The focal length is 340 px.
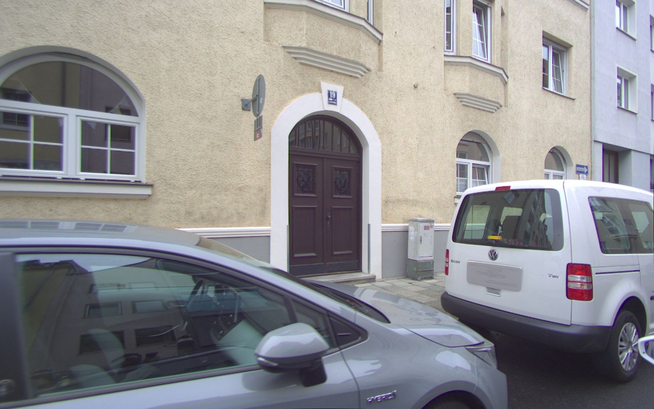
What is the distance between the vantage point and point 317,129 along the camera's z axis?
351 inches

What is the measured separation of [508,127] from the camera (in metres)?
9.07

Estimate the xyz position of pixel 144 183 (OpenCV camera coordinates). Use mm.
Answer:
(-2553, -316, 4625)

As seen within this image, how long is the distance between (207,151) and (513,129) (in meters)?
8.08

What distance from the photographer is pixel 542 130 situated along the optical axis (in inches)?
394

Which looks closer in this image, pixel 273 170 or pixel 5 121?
pixel 273 170

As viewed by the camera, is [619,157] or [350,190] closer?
[350,190]

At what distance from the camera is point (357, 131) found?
21.6ft

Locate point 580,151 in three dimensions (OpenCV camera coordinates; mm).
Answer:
(8352, -1772, 11153)

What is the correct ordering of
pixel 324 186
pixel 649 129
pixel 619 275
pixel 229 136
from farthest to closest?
1. pixel 649 129
2. pixel 324 186
3. pixel 229 136
4. pixel 619 275

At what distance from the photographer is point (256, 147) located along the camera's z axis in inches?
216

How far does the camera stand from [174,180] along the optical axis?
193 inches

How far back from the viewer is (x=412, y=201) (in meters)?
7.25

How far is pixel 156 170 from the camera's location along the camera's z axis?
475 centimetres

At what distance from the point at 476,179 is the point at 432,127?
97.7 inches

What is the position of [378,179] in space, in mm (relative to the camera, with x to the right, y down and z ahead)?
(994, -539, 6729)

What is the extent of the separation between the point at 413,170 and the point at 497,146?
10.2 feet

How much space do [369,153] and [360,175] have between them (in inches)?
17.5

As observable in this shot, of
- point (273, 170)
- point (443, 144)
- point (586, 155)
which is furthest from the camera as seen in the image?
point (586, 155)

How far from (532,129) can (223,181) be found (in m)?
8.89

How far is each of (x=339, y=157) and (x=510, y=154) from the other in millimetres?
5356

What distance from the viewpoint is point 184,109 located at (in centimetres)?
493

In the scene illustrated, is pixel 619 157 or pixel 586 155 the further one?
pixel 619 157
